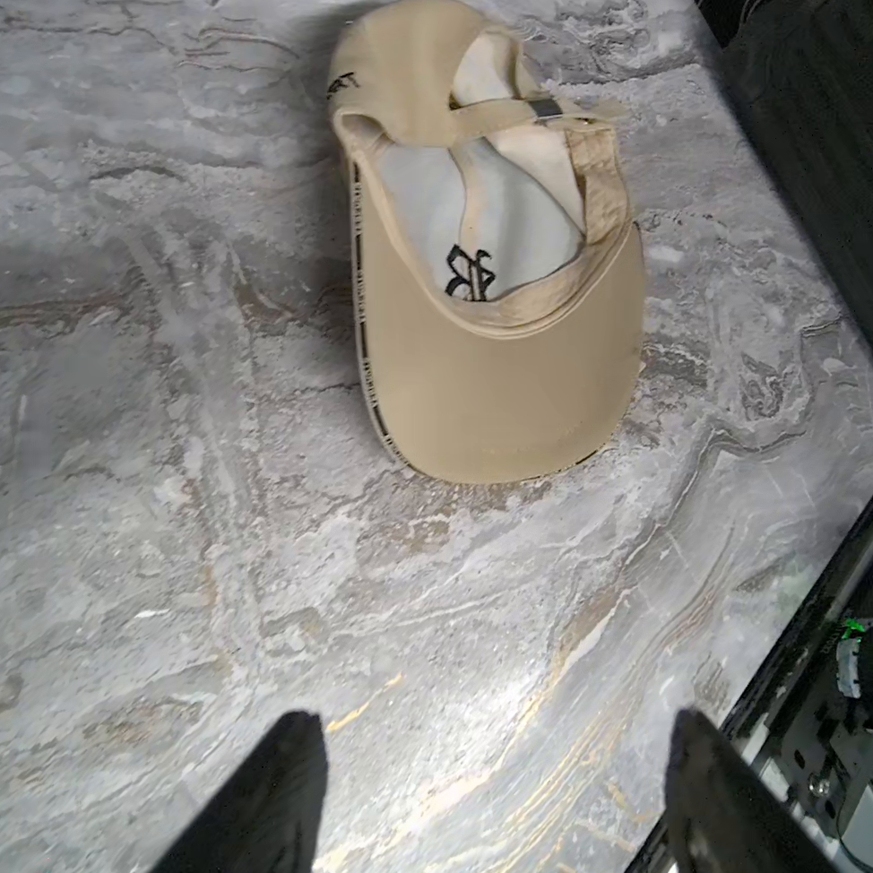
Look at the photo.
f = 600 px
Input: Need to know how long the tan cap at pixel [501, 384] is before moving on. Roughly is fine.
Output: 26 cm.
